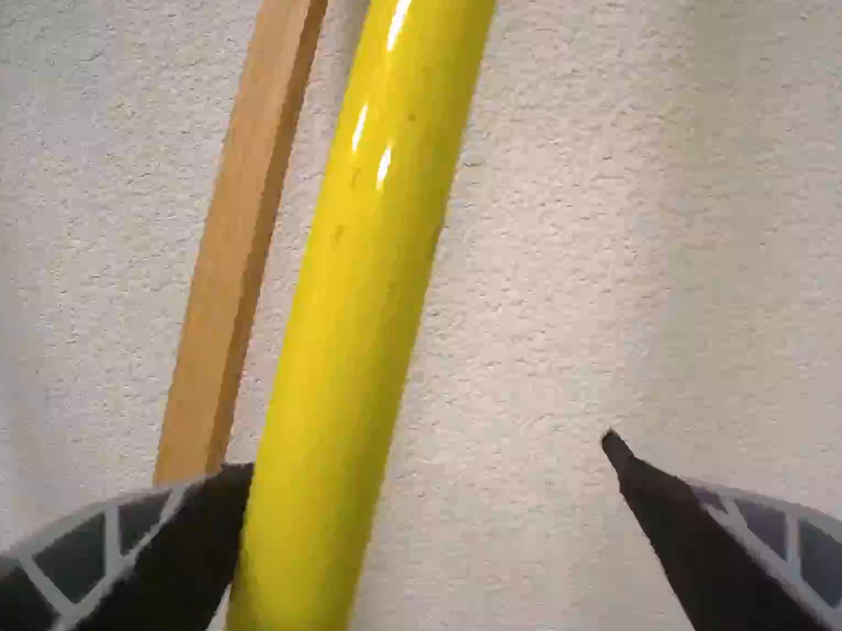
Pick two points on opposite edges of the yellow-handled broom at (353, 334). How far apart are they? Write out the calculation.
Actual size ≈ 2.0 cm
Opposite edges: (288, 319), (413, 348)
Apparent size = √((413 − 288)² + (348 − 319)²) = 128 px
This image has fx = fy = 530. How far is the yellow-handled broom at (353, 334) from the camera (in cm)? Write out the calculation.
Depth = focal length × actual size / apparent size = 530 × 2.0 / 128 = 8.3 cm
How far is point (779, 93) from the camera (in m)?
0.230
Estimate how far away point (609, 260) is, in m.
0.241
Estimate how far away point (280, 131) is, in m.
0.190
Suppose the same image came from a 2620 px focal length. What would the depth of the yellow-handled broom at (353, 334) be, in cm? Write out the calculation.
Depth = focal length × actual size / apparent size = 2620 × 2.0 / 128 = 40.9 cm
